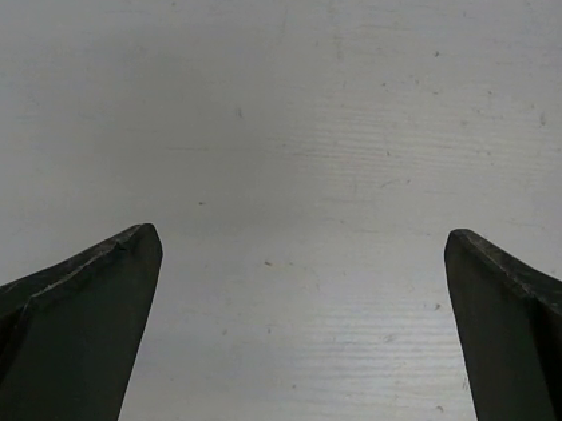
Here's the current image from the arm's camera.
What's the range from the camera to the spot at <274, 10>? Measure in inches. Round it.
About 11 inches
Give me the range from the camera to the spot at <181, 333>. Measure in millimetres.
About 286 millimetres
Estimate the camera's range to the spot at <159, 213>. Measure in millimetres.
About 285 millimetres
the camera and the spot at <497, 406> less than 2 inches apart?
No
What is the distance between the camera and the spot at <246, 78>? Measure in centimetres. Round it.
About 28 centimetres
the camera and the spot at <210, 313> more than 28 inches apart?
No
